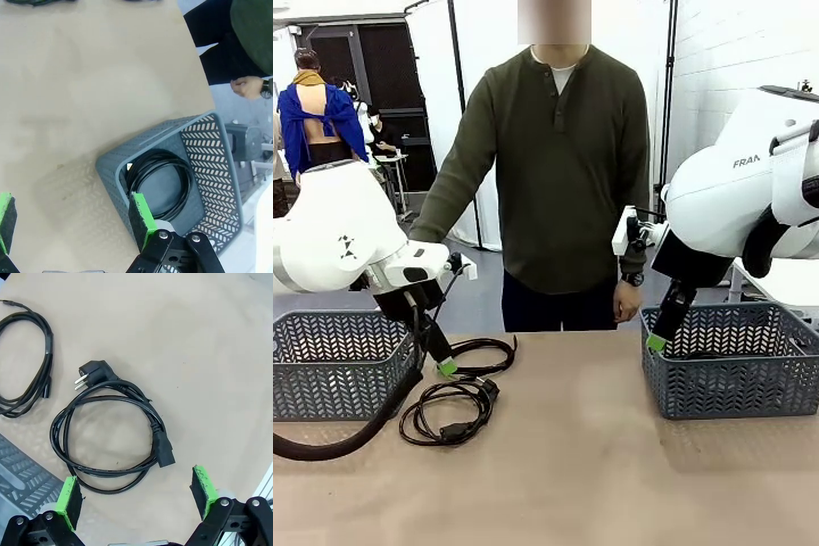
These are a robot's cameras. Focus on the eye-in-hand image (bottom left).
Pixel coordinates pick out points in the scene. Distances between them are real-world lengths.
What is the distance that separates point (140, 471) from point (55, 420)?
138 millimetres

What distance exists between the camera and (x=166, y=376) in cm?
29.1

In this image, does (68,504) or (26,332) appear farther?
(26,332)

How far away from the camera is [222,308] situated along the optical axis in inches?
11.37

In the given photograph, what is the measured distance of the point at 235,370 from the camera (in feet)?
0.957

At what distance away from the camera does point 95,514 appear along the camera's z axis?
0.966 feet

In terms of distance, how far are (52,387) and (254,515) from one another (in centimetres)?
29.2

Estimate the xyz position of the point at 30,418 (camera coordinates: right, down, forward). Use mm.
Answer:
(-165, 12, 290)

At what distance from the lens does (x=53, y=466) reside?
0.292 m

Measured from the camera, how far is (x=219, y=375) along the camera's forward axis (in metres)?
0.292

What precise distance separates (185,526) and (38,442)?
27.6 centimetres

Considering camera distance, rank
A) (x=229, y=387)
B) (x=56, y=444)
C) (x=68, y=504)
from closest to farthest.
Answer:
(x=68, y=504)
(x=56, y=444)
(x=229, y=387)

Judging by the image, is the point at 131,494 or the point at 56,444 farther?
the point at 131,494

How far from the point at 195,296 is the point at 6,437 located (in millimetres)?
384

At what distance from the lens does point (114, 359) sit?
0.289 metres

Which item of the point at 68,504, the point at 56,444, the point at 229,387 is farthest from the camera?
the point at 229,387

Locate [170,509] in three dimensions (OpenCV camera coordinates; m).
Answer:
(0.055, 0.158, 0.296)

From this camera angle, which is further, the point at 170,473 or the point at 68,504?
the point at 170,473

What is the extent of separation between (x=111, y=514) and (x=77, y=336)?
0.281m

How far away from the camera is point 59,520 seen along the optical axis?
87 mm

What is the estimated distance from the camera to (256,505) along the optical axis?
0.082 m

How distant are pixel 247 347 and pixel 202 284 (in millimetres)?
128

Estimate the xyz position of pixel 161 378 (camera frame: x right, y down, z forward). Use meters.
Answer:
(0.036, -0.045, 0.291)
